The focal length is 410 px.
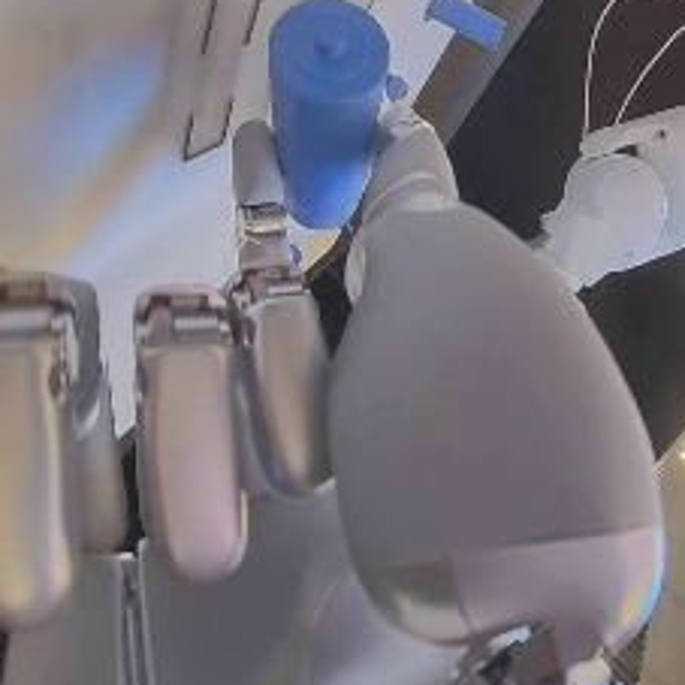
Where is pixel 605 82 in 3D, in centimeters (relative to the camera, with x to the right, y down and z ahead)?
(46.8, -34.6, 56.2)

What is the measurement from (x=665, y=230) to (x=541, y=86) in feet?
1.43

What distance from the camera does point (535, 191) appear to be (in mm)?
754

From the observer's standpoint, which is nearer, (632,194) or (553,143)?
(632,194)

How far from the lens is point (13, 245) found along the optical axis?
10.1cm

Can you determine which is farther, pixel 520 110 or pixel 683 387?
pixel 683 387

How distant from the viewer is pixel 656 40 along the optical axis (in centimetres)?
47.8

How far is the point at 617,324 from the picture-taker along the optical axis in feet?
3.14

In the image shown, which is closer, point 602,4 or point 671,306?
point 602,4

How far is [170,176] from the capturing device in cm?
14.7

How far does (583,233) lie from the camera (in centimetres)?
32.8

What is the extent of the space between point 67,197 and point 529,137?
78.4 centimetres

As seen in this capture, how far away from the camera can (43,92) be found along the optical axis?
76 mm

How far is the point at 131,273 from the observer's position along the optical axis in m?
0.17

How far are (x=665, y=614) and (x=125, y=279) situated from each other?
6.920ft

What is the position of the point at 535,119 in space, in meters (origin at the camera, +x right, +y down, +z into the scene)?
(0.369, -0.326, 0.665)

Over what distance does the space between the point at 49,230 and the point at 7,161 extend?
0.107 feet
